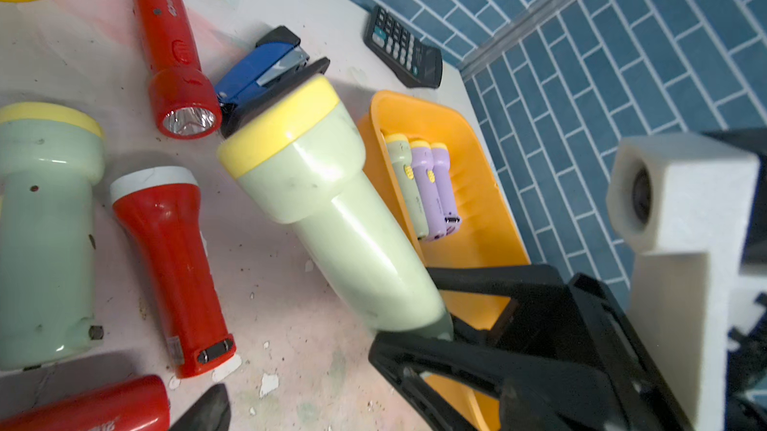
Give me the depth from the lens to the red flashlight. 0.192 m
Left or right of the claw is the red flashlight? left
